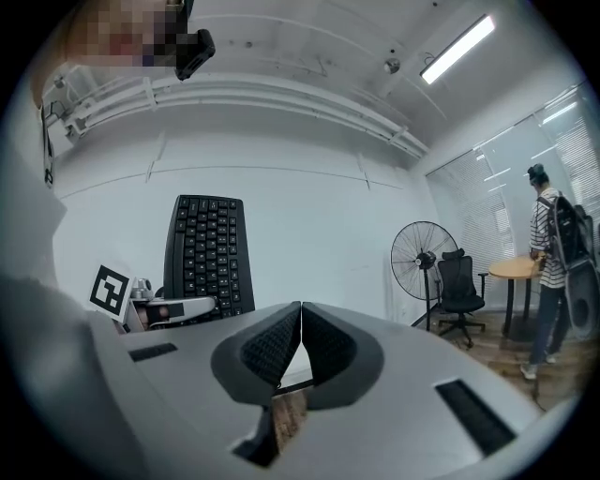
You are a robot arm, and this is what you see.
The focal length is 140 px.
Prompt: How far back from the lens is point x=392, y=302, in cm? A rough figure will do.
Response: 148 centimeters

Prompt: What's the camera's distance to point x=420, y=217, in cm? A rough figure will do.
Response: 210 centimeters

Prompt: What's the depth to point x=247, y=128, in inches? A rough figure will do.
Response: 52 inches

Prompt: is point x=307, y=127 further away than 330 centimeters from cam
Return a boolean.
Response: False

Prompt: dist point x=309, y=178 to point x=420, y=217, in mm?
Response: 2172 millimeters

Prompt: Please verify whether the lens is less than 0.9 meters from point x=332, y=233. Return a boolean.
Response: False

